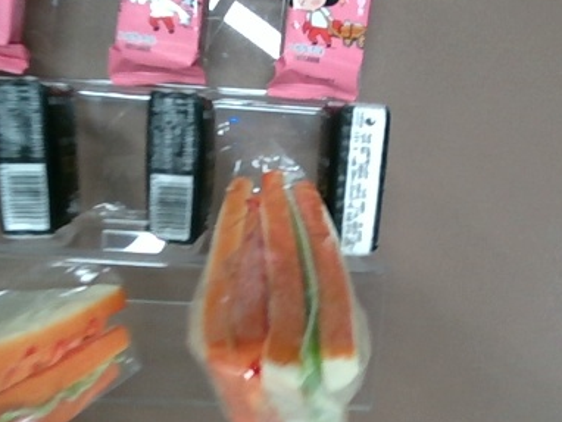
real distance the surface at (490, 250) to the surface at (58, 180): 321 mm
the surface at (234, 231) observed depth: 234 mm
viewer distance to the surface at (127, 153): 410 mm
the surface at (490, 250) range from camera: 441 mm
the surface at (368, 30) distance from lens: 411 mm
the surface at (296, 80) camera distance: 358 mm
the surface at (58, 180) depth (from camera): 278 mm
